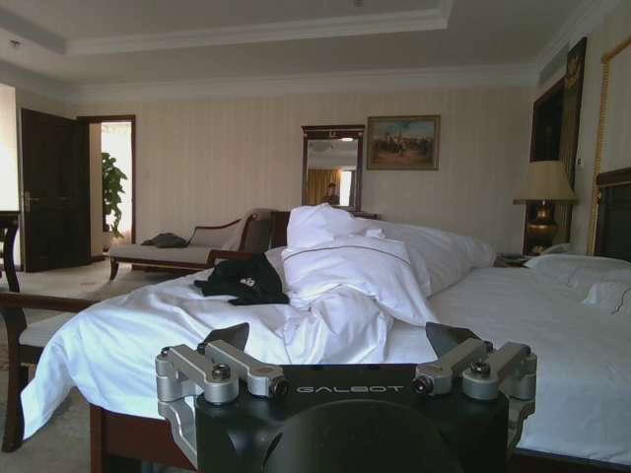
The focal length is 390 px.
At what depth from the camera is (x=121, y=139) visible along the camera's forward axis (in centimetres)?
530.2

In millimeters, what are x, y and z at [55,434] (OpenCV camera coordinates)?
(-1091, 809, 1613)

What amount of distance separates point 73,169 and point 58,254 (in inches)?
44.56

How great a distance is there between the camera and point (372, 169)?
4.41 meters

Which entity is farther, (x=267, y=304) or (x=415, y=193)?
(x=415, y=193)

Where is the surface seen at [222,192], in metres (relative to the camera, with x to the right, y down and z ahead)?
(-1.171, -0.601, 4.832)

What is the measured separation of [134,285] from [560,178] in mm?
4053

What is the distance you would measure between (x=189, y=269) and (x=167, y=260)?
1.038 feet

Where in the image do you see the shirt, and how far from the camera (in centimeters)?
(242, 281), 136.1 centimeters

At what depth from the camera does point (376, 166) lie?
439.5 centimetres

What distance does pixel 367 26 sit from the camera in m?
3.38

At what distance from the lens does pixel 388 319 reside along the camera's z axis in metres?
1.02

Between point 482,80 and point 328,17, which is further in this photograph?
point 482,80

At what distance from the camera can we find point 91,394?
1015 millimetres

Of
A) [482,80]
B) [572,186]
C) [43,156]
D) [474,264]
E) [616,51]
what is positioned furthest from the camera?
[43,156]

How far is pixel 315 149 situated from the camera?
4495 millimetres

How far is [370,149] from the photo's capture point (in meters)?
4.39

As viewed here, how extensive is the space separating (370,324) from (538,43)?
374.9cm
